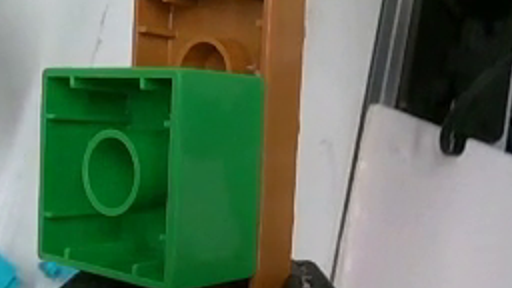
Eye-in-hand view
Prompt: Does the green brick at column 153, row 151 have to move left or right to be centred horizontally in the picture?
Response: right

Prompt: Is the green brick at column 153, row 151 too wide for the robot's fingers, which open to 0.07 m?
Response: no

